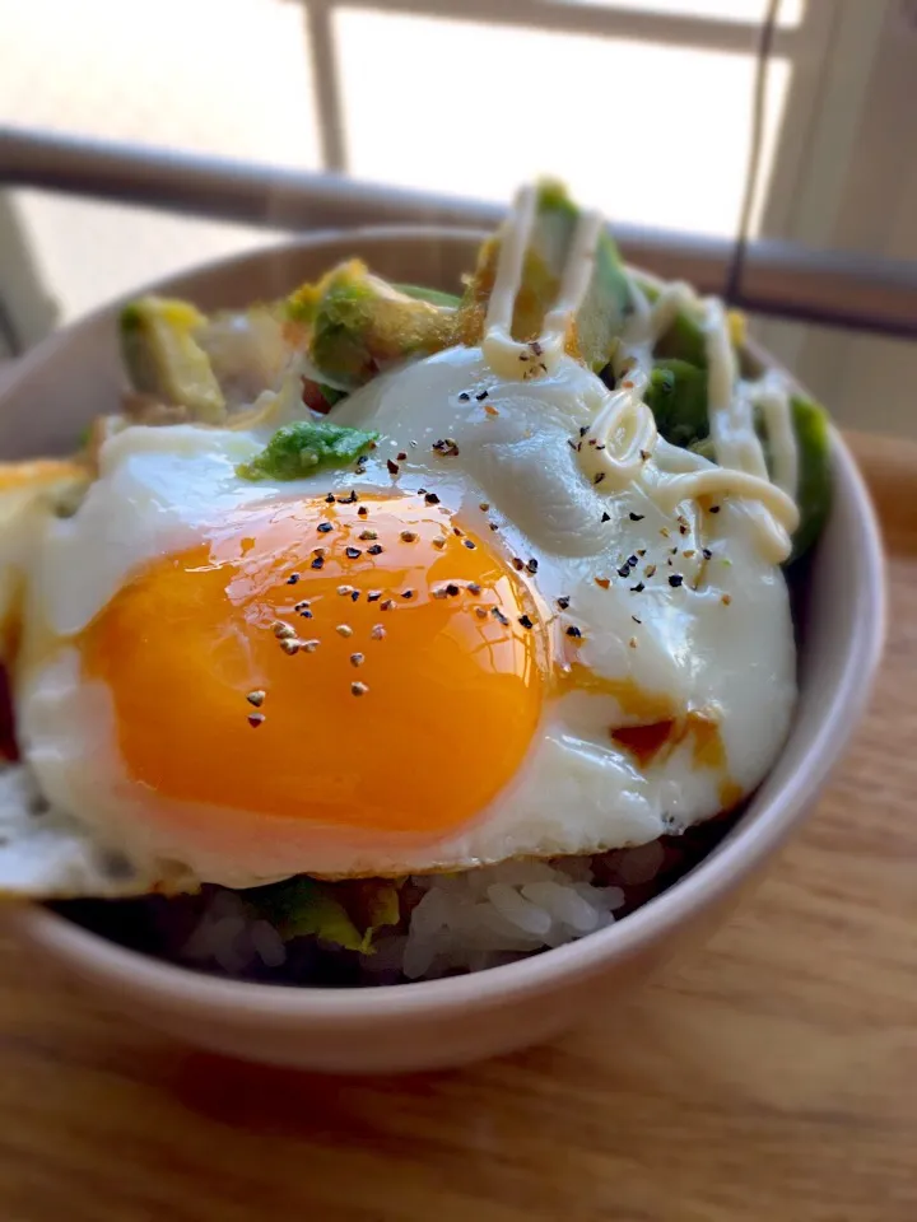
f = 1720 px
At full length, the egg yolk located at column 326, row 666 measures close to 45 mm.
